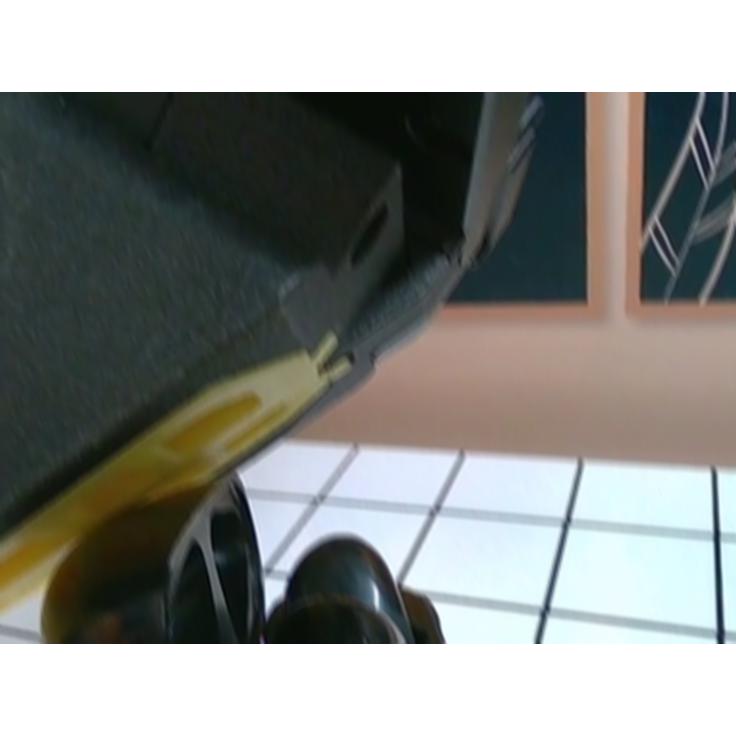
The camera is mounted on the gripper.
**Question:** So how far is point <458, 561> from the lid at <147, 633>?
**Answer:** ~49.0 cm

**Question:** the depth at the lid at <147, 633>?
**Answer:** ~6.0 cm

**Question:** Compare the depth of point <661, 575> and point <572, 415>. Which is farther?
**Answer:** point <572, 415>

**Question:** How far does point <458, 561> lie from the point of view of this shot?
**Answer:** ~52.8 cm

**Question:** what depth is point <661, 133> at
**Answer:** ~59.7 cm

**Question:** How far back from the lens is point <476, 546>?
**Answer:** ~54.3 cm

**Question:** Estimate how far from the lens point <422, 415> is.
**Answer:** ~75.7 cm

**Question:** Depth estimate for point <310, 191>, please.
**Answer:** ~6.2 cm

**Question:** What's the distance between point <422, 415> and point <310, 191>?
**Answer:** ~70.0 cm

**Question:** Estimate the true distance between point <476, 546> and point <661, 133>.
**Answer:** ~33.9 cm

